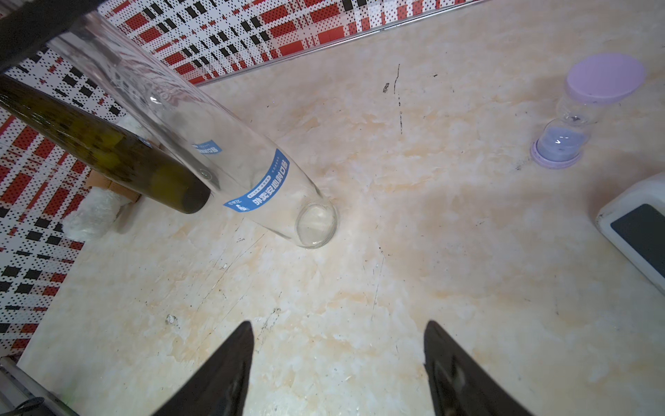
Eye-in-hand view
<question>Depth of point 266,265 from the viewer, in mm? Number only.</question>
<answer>356</answer>
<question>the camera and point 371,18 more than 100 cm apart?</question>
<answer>no</answer>
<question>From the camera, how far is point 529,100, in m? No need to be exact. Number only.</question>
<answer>0.30</answer>
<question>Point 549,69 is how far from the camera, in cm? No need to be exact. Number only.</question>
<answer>31</answer>
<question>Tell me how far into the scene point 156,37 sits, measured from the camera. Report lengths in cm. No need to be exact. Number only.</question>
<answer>63</answer>
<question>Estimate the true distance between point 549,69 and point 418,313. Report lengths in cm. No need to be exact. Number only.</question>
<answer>34</answer>
